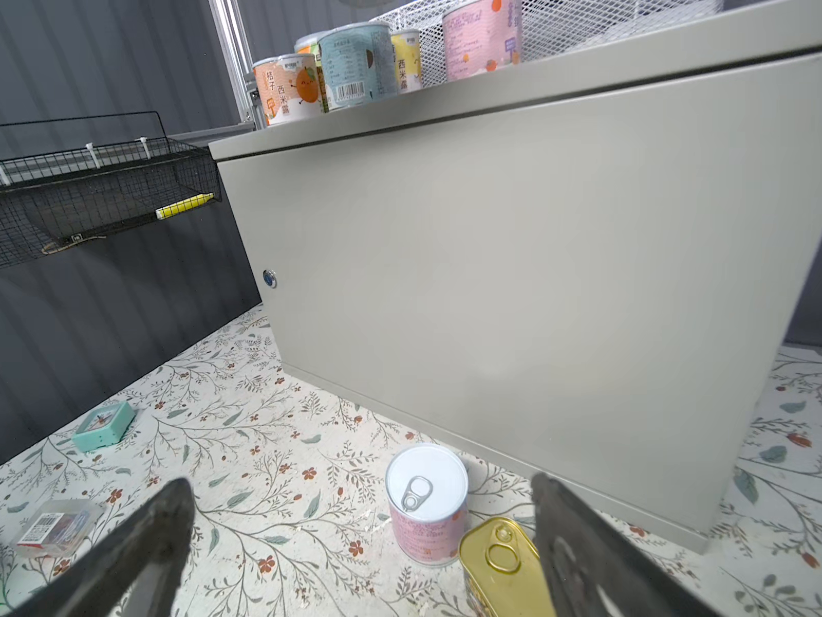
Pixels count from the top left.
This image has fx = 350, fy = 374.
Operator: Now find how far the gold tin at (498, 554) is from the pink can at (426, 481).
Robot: Roughly 7.3 cm in a straight line.
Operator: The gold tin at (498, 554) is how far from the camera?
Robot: Its depth is about 26.3 cm.
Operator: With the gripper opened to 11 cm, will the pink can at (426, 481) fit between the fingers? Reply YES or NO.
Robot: YES.
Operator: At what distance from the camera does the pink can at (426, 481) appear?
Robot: Maybe 31.2 cm.
